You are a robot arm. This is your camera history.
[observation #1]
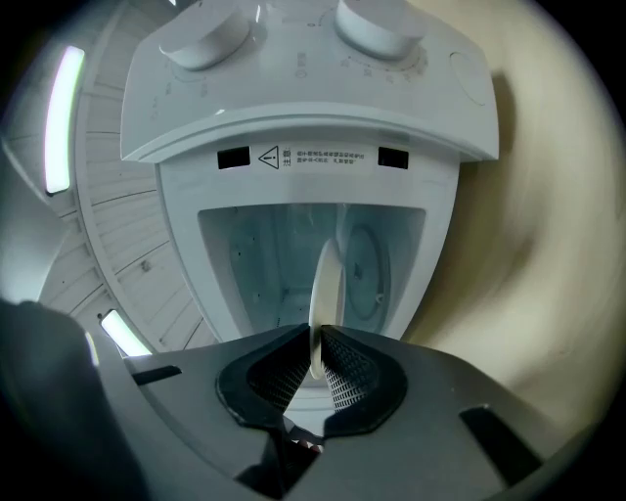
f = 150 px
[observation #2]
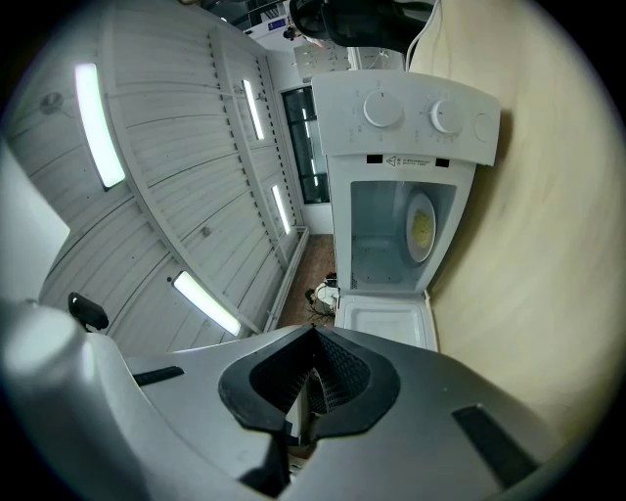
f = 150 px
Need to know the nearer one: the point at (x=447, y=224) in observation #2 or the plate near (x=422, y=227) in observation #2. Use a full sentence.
For the point at (x=447, y=224) in observation #2 versus the plate near (x=422, y=227) in observation #2, closer to the camera is the point at (x=447, y=224) in observation #2.

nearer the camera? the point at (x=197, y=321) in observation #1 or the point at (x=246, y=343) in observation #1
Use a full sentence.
Between the point at (x=197, y=321) in observation #1 and the point at (x=246, y=343) in observation #1, the one closer to the camera is the point at (x=246, y=343) in observation #1.

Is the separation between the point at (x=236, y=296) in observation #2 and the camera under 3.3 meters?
Yes

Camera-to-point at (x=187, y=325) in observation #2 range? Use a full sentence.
The estimated depth of the point at (x=187, y=325) in observation #2 from the camera is 1.58 meters.

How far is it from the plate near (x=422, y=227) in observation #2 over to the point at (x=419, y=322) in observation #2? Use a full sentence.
The segment joining the plate near (x=422, y=227) in observation #2 and the point at (x=419, y=322) in observation #2 has a length of 0.24 meters.

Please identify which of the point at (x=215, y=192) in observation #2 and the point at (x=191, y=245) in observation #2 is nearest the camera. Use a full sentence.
Of the two, the point at (x=215, y=192) in observation #2 and the point at (x=191, y=245) in observation #2, the one nearest the camera is the point at (x=191, y=245) in observation #2.

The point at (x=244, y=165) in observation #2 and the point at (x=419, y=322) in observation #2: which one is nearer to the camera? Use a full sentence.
Between the point at (x=244, y=165) in observation #2 and the point at (x=419, y=322) in observation #2, the one more in the foreground is the point at (x=419, y=322) in observation #2.

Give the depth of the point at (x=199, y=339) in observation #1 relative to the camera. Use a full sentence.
Looking through the camera, the point at (x=199, y=339) in observation #1 is about 2.15 meters away.

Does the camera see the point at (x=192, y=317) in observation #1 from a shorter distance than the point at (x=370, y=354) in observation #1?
No

